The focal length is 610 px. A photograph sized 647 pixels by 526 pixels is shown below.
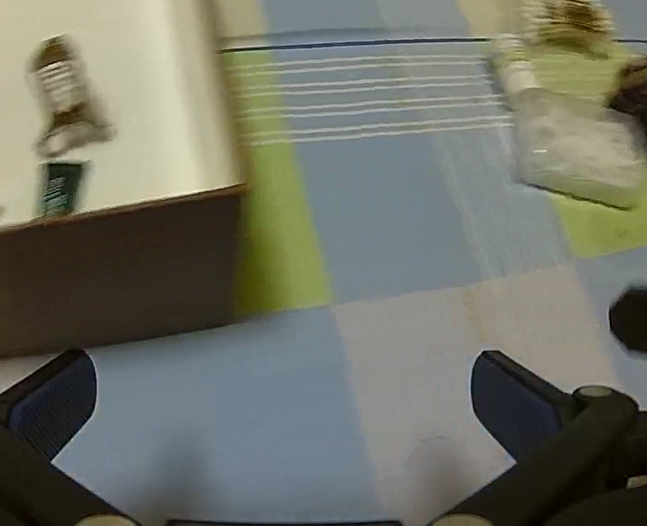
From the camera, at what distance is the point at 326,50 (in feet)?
1.213

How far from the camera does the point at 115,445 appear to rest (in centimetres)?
25.3

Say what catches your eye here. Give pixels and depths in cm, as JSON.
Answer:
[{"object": "dark green sachet", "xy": [62, 188], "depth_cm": 29.5}]

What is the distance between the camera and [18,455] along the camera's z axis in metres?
0.074

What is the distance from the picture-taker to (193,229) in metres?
0.191

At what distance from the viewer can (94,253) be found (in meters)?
0.187

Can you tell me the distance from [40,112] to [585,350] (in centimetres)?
33.4

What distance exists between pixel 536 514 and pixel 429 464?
21.7 centimetres

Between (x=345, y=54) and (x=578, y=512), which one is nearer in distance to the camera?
(x=578, y=512)

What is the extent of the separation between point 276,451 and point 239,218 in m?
0.123

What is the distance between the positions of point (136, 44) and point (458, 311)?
24.7 centimetres

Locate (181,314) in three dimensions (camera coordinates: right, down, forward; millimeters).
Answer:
(-60, 22, 252)

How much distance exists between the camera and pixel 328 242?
31.3cm

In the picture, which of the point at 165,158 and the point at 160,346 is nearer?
the point at 160,346

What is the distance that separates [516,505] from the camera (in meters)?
0.069

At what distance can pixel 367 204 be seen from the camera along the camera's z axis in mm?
326

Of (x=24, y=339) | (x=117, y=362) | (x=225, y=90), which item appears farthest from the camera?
(x=117, y=362)

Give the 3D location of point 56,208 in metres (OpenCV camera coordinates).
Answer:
(-0.136, -0.026, 0.290)
